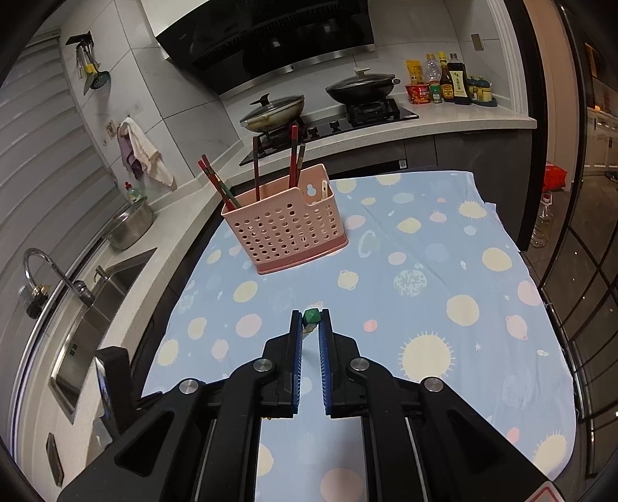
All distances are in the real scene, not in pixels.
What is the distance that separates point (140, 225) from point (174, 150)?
1.102ft

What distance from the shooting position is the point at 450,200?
0.435m

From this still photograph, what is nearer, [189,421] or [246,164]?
[189,421]

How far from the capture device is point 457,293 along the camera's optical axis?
291 millimetres

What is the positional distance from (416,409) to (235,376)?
0.200 ft

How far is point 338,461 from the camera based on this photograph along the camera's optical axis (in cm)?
19.1

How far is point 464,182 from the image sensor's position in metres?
0.460

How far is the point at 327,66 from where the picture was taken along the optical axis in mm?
974

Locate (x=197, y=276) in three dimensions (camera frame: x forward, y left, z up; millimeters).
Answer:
(526, 268, -41)

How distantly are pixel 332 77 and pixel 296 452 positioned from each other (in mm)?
1458

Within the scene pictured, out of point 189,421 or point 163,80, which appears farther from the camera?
point 163,80

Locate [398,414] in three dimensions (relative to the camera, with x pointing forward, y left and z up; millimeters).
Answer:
(53, -24, -43)

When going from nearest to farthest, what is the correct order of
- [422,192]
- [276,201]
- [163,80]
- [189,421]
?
[189,421], [276,201], [422,192], [163,80]

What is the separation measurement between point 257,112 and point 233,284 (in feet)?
2.720

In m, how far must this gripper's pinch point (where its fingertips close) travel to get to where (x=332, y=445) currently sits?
0.189

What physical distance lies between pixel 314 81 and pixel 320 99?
11.5 cm

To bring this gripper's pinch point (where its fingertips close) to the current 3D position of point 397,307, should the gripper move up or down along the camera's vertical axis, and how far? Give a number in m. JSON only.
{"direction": "down", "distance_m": 0.031}

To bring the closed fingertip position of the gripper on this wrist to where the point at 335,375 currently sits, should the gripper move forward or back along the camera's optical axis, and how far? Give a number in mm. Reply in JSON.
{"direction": "back", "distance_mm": 54}

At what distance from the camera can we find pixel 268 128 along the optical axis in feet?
3.061

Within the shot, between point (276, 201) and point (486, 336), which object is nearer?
point (486, 336)

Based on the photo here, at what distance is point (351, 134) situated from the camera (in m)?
0.763

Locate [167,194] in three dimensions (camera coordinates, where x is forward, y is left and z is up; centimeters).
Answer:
(92.5, 64.9, 29.7)

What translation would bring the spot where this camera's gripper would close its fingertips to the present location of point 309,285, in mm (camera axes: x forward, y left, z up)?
(270, 3, -7)

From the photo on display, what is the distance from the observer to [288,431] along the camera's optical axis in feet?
0.764

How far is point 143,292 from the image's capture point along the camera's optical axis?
463 mm

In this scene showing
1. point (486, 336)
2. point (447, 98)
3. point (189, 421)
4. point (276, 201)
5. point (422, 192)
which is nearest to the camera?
point (189, 421)

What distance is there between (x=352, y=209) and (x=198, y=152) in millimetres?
799
